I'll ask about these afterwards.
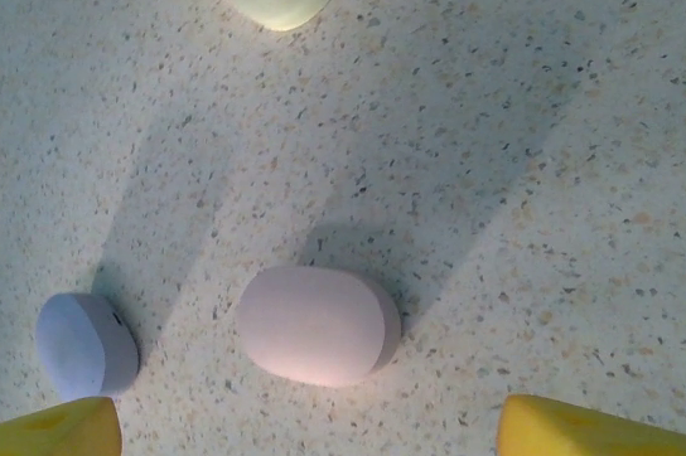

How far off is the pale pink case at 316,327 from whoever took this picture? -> 17 cm.
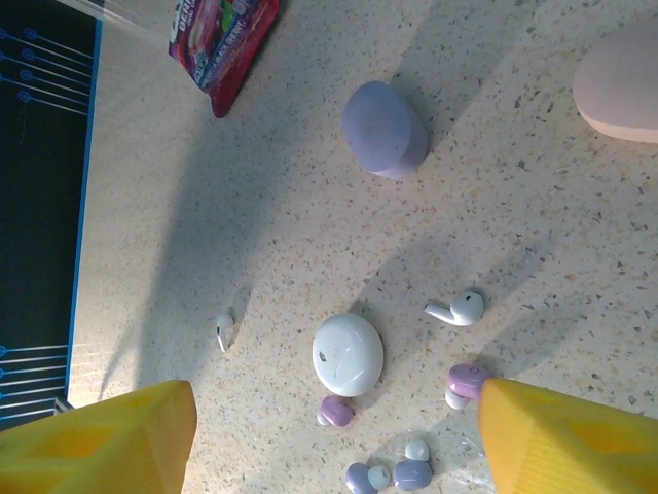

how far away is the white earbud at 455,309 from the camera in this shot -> 20 cm.
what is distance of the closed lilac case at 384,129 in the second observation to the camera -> 22 cm.
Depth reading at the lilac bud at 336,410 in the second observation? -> 25 cm.
